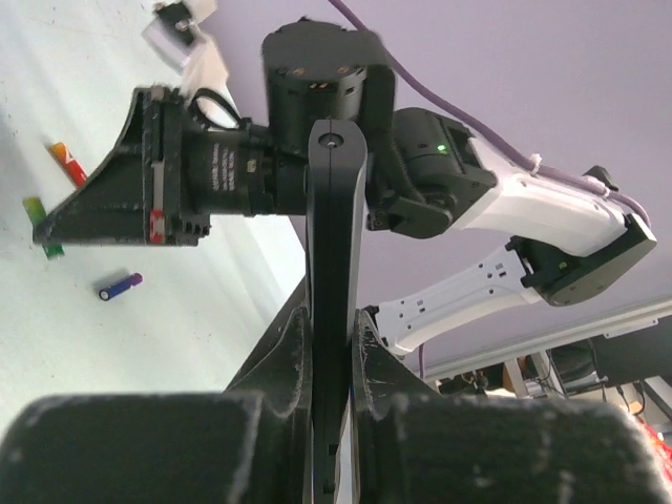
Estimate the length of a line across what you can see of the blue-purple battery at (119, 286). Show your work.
Physical size ≈ 4.1 cm
Endpoints: (100, 296), (142, 276)
Apparent size = √((142 - 100)² + (296 - 276)²) = 47 px
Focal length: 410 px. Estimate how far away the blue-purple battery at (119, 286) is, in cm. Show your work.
Depth = focal length × physical size / apparent size = 410 × 4.1 / 47 = 35.8 cm
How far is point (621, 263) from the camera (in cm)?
37.2
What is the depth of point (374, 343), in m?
0.105
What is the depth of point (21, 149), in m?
0.306
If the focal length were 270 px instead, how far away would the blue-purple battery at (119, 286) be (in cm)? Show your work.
Depth = focal length × physical size / apparent size = 270 × 4.1 / 47 = 23.6 cm
